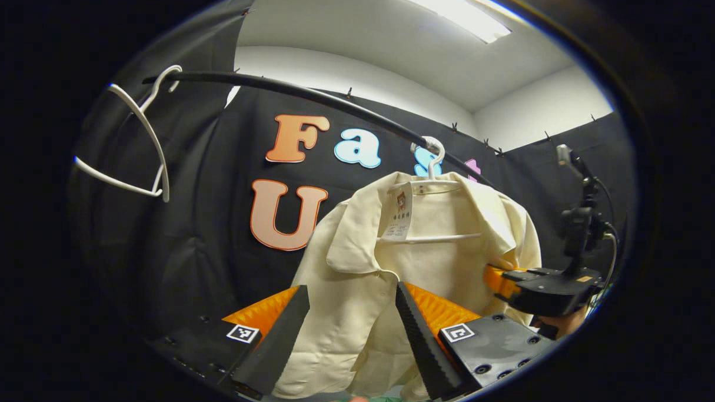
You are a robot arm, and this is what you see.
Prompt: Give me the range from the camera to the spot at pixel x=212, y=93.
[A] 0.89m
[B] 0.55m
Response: [B] 0.55m

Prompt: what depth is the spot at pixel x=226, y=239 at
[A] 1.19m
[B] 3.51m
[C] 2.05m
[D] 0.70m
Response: [D] 0.70m

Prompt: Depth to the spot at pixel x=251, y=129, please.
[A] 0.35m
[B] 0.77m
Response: [B] 0.77m

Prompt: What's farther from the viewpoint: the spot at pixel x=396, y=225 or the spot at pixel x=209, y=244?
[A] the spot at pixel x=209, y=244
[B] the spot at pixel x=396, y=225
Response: [A] the spot at pixel x=209, y=244

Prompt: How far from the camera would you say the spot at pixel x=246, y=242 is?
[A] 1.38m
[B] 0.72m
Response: [B] 0.72m

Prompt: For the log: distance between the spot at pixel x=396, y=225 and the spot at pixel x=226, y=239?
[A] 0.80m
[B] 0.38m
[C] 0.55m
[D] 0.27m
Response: [A] 0.80m

